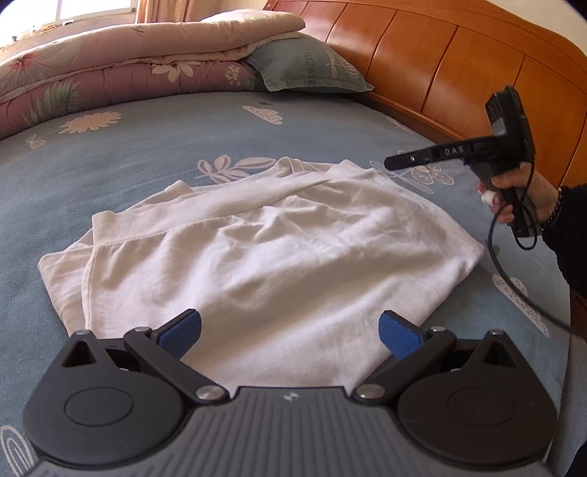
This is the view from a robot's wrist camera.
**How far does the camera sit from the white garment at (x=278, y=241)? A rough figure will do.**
25 centimeters

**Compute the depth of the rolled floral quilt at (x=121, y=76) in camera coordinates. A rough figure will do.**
50 centimeters

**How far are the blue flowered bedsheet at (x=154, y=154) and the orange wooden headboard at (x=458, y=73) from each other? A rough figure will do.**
90 centimeters

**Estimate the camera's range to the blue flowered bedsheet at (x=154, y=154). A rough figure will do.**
35 centimeters

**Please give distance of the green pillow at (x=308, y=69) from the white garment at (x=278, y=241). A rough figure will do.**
71 centimeters

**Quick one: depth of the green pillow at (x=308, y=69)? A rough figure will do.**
71 centimeters

